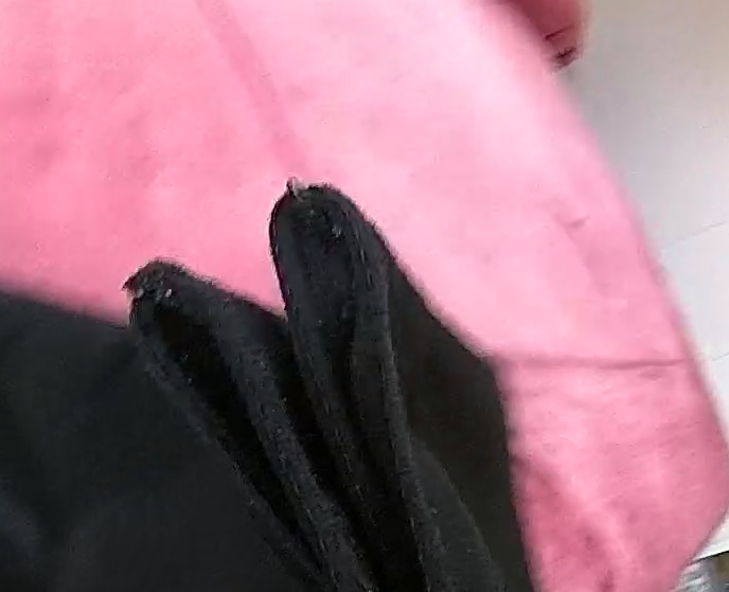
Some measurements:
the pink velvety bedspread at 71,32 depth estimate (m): 0.291
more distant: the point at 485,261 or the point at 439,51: point at 439,51
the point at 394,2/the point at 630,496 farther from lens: point at 394,2
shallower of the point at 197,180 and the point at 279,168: point at 197,180
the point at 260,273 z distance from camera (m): 0.316
